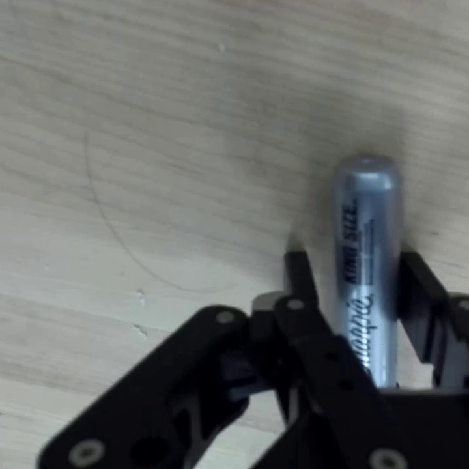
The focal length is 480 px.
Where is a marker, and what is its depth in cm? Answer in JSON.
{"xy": [367, 174], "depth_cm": 14.3}
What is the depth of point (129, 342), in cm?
18.6
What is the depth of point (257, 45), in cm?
13.6
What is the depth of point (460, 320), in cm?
12.1
